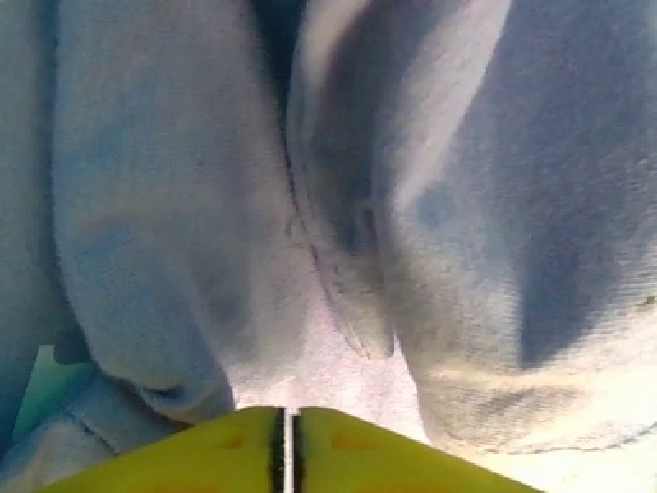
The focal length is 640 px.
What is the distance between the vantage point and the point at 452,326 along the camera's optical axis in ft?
0.28

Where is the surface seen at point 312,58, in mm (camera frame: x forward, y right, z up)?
(73, -2, 22)

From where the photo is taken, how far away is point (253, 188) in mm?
90

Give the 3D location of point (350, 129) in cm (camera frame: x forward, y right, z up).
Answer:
(8.1, 0.3, 1.5)

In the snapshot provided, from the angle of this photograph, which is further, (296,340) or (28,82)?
(296,340)

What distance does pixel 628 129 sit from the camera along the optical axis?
3.35 inches

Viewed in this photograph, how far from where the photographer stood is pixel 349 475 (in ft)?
0.23

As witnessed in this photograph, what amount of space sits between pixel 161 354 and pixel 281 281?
2.4cm

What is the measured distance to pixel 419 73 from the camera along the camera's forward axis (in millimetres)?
70

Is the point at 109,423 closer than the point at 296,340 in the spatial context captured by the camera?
Yes

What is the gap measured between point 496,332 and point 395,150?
0.090 feet

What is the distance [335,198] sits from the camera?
0.09 m

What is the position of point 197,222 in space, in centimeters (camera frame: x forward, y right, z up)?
(8.5, -1.8, 0.3)

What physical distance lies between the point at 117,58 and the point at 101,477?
4.6 cm

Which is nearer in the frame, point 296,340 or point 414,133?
point 414,133

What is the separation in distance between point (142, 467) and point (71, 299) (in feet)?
0.07

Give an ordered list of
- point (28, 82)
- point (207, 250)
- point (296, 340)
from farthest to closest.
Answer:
point (296, 340), point (207, 250), point (28, 82)

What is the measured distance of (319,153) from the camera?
0.09 m

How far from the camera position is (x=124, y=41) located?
71mm

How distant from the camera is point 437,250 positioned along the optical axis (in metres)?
0.08

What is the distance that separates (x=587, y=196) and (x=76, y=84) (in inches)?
2.55

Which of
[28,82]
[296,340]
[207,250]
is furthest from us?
[296,340]

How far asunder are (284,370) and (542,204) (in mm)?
50
